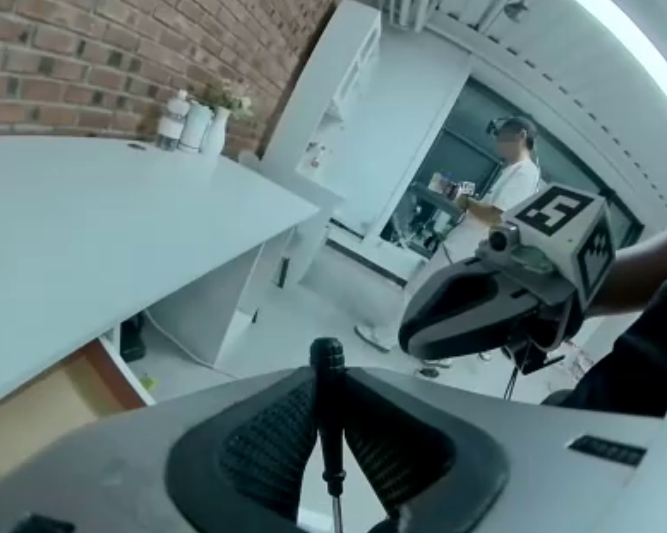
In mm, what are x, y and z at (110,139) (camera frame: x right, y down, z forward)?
(-675, -372, 577)

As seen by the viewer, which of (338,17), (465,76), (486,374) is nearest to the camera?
(338,17)

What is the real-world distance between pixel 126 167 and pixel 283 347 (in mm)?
1095

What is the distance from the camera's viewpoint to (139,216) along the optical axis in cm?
37.4

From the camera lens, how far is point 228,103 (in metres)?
0.860

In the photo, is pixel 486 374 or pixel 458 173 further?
pixel 458 173

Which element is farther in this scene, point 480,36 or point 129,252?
point 480,36

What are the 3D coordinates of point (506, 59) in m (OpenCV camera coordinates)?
(1.921, -2.207, 2.012)

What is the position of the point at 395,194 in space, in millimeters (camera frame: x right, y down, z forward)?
(680, -783, 2730)

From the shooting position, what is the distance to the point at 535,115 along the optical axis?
2.341 metres

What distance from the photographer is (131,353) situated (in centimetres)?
81.2

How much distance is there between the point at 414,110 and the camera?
2.426 m

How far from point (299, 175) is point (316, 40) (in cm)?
96.3

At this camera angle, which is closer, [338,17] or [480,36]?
[338,17]

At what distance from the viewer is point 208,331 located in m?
0.937

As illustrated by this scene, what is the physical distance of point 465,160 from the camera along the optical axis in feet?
8.864

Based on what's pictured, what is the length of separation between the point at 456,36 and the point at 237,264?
10.468ft

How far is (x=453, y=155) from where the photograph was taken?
2.692 metres

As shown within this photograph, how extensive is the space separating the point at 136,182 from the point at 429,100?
289.9 centimetres

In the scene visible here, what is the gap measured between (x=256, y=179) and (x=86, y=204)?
0.705m

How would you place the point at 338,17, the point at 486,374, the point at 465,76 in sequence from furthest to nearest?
the point at 465,76
the point at 486,374
the point at 338,17

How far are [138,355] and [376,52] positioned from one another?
2.456 m

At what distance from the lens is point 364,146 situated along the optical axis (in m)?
2.578
